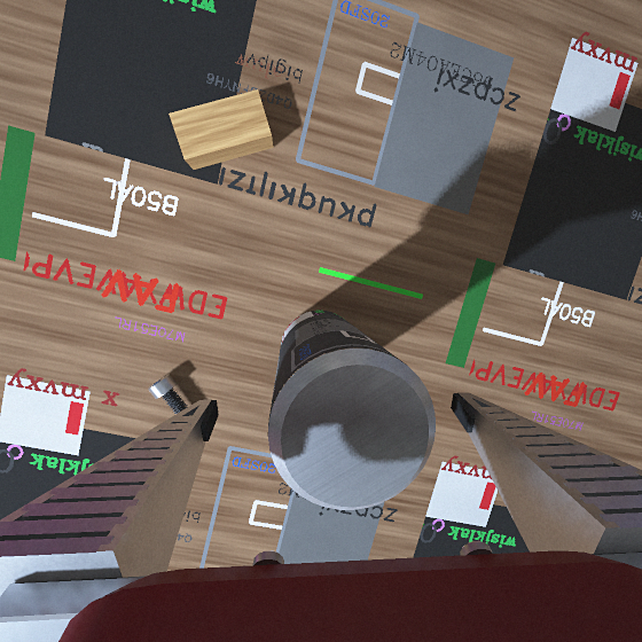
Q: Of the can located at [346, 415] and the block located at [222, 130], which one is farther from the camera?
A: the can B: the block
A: B: the block
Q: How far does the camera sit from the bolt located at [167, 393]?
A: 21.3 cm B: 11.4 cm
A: A: 21.3 cm
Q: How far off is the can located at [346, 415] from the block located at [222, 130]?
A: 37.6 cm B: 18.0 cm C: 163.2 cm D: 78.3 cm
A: B: 18.0 cm
